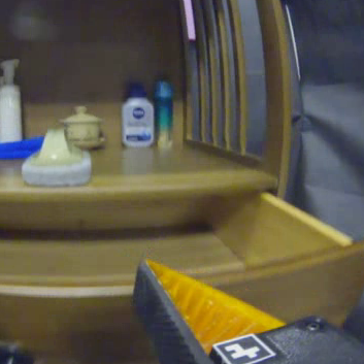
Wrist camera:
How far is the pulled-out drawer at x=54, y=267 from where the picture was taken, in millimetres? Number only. 362
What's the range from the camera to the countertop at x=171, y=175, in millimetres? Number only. 400
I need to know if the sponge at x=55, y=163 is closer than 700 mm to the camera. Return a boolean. True
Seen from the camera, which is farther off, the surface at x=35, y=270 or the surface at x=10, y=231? surface at x=10, y=231
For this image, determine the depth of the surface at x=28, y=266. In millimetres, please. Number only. 352
